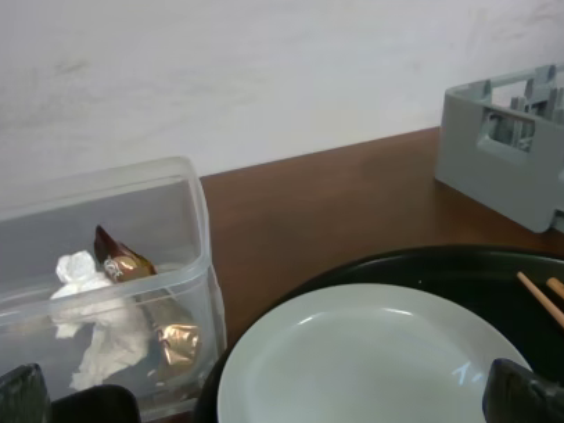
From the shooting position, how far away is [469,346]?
0.302 metres

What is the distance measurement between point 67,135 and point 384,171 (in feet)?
1.323

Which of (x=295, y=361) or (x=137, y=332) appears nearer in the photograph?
(x=137, y=332)

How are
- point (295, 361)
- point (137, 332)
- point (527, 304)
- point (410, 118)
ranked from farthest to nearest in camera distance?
point (410, 118) > point (527, 304) > point (295, 361) > point (137, 332)

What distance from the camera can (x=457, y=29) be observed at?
2.123 feet

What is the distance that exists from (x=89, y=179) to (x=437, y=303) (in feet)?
1.004

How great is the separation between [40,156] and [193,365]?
40.1 centimetres

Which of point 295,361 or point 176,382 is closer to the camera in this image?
point 176,382

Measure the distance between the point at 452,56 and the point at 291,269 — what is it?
439 mm

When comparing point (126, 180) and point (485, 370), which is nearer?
point (485, 370)

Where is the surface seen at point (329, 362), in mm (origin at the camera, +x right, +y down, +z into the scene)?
(32, 104, 308)

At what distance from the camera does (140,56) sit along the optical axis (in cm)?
54.4

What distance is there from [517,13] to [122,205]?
616 mm

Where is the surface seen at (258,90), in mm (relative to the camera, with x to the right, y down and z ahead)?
(-32, -160, 603)

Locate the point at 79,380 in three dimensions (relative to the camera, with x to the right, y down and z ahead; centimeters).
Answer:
(-12.1, 10.1, 26.1)

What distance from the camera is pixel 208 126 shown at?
0.604 m

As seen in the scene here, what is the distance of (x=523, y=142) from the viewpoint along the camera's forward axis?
43.5 cm

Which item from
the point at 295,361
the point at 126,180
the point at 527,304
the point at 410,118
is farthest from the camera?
the point at 410,118

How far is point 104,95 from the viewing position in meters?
0.550

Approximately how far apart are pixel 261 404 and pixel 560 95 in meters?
0.534

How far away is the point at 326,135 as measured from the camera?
2.161 feet

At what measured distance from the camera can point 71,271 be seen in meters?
0.357

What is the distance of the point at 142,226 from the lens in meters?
0.411
